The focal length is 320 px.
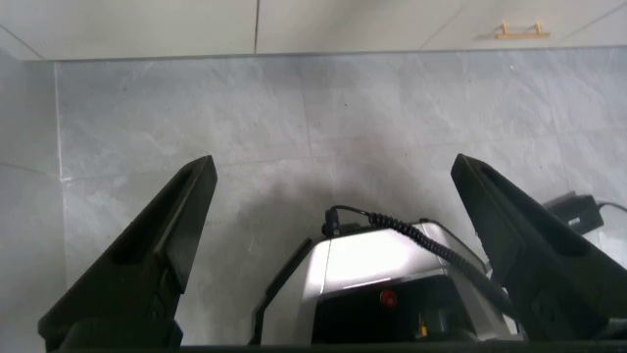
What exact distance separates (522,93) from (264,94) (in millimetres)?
795

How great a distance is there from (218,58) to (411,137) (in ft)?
1.773

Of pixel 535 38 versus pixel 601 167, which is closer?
pixel 535 38

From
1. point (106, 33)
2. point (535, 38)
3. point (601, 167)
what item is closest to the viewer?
point (106, 33)

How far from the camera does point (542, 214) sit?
0.127m

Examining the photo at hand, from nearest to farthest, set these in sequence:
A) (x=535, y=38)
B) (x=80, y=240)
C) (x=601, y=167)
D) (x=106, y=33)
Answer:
(x=106, y=33), (x=80, y=240), (x=535, y=38), (x=601, y=167)

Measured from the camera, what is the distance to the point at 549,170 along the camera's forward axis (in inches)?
38.38

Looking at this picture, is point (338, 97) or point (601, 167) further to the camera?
point (601, 167)

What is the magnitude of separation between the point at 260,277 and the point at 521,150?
840 mm

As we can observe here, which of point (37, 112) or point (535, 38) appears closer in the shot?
point (37, 112)

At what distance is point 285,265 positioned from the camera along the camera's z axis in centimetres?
71.0

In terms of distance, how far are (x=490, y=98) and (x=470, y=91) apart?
69mm

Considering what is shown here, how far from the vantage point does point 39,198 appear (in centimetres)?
60.7

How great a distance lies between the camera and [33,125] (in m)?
0.603

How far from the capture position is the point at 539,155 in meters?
0.974

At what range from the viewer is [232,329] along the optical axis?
734 mm

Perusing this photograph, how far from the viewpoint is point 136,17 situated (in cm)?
50.8

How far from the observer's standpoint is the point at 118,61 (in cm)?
72.5

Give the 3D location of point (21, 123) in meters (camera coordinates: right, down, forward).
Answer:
(-0.523, -0.102, 0.570)

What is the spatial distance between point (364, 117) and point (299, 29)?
0.316 metres

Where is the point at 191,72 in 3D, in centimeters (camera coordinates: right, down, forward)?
(-29.2, -25.8, 76.7)

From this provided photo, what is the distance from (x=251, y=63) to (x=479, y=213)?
0.753 metres

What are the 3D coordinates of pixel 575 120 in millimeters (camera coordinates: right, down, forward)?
(837, -192, 1026)
